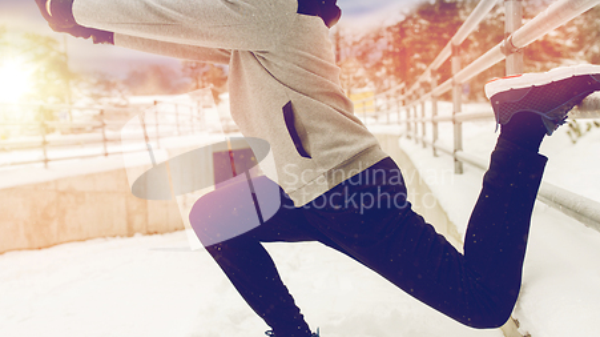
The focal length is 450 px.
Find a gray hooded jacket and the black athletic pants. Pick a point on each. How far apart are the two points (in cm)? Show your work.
Gray hooded jacket: at (258, 64), depth ≈ 127.3 cm
Black athletic pants: at (387, 240), depth ≈ 123.9 cm
Offset in the image plane ≈ 60.9 cm
Depth offset = 127.3 − 123.9 = 3.4 cm
Distance = √(offset in the image plane² + depth offset²) = √(60.9² + 3.4²) = 61.0 cm
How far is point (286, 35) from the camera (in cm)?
122.9
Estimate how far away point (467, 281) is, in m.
1.218
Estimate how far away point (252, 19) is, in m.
1.173
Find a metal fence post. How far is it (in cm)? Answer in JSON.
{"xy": [456, 109], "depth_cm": 294.5}
